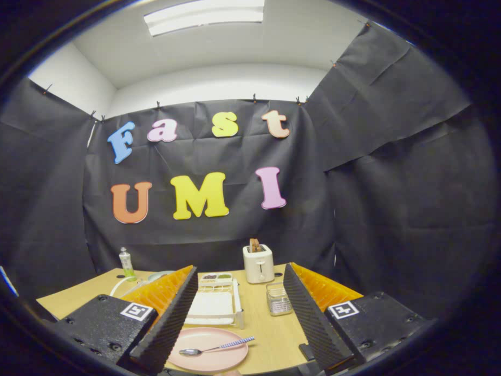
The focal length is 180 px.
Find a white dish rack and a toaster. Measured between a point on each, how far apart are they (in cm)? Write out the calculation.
White dish rack: pixel (215, 306), depth ≈ 47.5 cm
Toaster: pixel (258, 264), depth ≈ 68.9 cm
Offset across the image ≈ 18.8 cm
Depth offset = 68.9 − 47.5 = 21.4 cm
Distance = √(offset across the image² + depth offset²) = √(18.8² + 21.4²) = 28.5 cm
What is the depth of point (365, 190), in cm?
77.4
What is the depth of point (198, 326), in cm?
34.3
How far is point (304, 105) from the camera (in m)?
1.243
